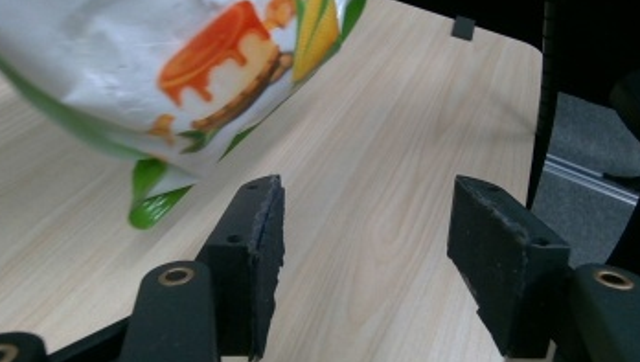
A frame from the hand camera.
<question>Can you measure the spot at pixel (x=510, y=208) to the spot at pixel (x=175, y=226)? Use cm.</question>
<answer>17 centimetres.</answer>
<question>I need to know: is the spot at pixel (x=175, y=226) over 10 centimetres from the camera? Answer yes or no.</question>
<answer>Yes.</answer>
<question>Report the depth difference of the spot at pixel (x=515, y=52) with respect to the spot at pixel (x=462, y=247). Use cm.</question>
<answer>28 centimetres.</answer>
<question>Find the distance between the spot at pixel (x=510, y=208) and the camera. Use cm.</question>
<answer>8 centimetres.</answer>
